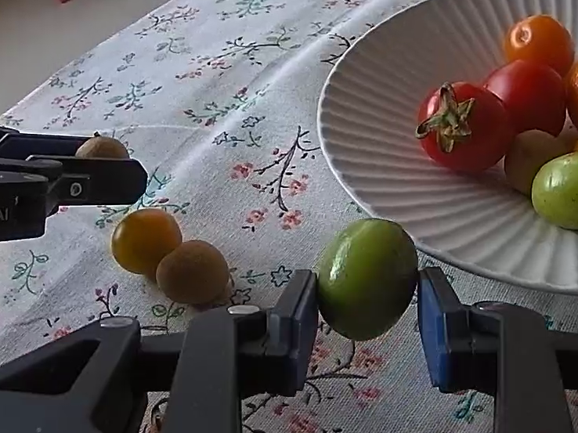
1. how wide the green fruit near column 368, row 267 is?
Looks like 2.7 cm.
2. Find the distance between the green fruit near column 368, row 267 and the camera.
It's 13.0 cm away.
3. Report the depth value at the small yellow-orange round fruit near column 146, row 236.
Its depth is about 22.9 cm.
